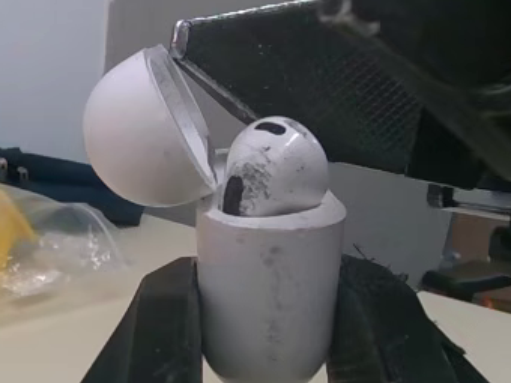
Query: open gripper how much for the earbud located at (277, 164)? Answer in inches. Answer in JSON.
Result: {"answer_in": 0.5}
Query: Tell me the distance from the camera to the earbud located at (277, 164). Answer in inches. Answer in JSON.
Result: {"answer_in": 3.0}
